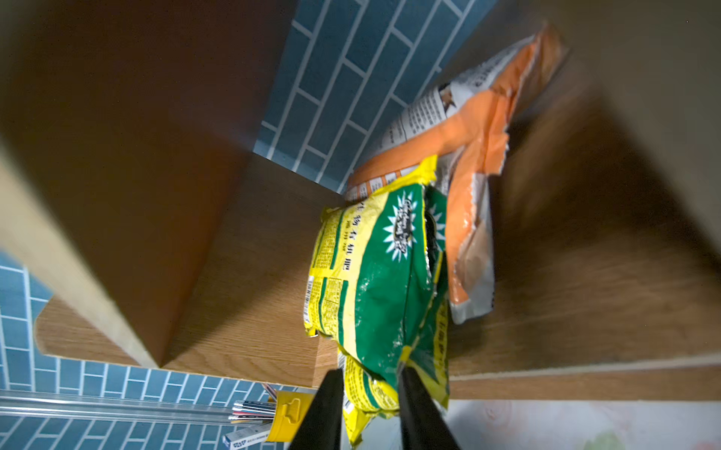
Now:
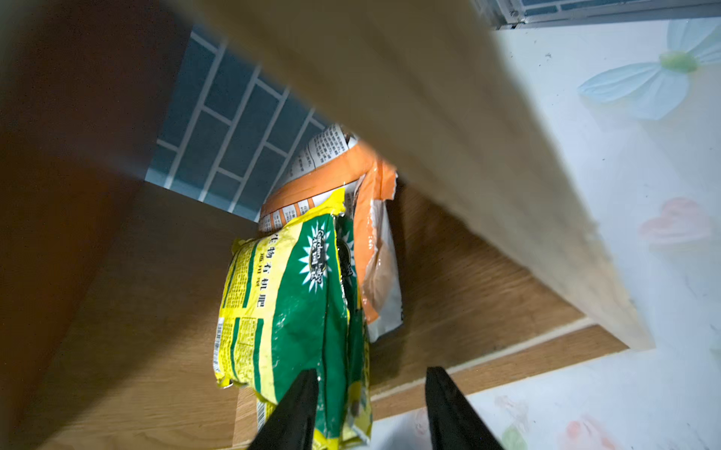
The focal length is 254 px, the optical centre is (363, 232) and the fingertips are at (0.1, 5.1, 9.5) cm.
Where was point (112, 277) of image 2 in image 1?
[230, 231]
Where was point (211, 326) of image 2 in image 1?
[299, 282]
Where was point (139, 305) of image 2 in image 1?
[247, 257]
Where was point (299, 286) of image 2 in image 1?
[382, 254]
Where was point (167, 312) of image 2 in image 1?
[267, 266]
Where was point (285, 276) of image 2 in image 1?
[369, 244]
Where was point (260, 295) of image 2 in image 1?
[346, 259]
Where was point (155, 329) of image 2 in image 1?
[258, 279]
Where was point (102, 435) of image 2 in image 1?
[222, 353]
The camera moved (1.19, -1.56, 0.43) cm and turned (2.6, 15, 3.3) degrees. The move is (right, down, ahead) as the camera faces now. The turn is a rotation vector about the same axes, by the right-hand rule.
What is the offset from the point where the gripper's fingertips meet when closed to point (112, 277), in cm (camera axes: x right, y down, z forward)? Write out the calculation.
In image 1: (230, 231)
Lens distortion: small, but non-square pixels can throw off triangulation
Depth by eye ≈ 23.1 cm
Right of the camera ≈ -22.9 cm
Down from the camera ≈ 3.8 cm
From the fingertips = (right, down, depth) - fingertips = (-22.9, 3.8, 23.1) - (0.1, 5.1, 9.5) = (-23.0, -1.3, 13.6) cm
Would closing now pinch that exact spot? no
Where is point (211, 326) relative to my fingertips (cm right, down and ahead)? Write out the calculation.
In image 1: (299, 282)
Lens distortion: small, but non-square pixels can throw off triangulation
Depth by eye ≈ 27.3 cm
Right of the camera ≈ -16.4 cm
Down from the camera ≈ 9.5 cm
From the fingertips = (right, down, depth) - fingertips = (-16.4, 9.5, 27.3) - (0.1, 5.1, 9.5) = (-16.5, 4.4, 17.8) cm
Would closing now pinch that exact spot? no
